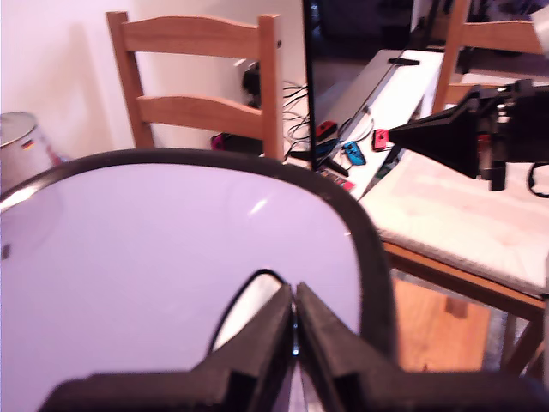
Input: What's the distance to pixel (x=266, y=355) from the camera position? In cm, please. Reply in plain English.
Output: Pixel (x=266, y=355) appears at a camera distance of 9 centimetres.
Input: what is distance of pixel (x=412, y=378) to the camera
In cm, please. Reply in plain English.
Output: Pixel (x=412, y=378) is at a depth of 6 centimetres.
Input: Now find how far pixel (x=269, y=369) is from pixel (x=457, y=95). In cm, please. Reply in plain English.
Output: Pixel (x=457, y=95) and pixel (x=269, y=369) are 104 centimetres apart.
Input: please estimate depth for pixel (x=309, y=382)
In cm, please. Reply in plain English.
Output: Measured from the camera, pixel (x=309, y=382) is 10 centimetres away.
